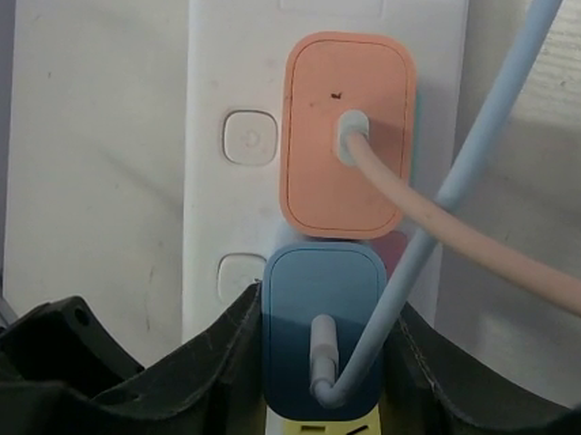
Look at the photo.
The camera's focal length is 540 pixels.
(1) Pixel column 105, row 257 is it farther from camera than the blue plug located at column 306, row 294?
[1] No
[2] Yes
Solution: [2]
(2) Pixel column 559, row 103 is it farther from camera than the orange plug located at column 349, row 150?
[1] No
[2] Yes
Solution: [2]
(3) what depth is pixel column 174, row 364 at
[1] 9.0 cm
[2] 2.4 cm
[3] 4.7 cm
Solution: [1]
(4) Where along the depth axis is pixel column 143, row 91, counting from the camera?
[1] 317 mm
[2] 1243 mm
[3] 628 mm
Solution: [1]
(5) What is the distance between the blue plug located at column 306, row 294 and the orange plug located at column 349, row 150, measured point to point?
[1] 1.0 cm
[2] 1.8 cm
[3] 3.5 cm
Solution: [3]
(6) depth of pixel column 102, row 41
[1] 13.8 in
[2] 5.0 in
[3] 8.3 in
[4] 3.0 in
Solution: [1]
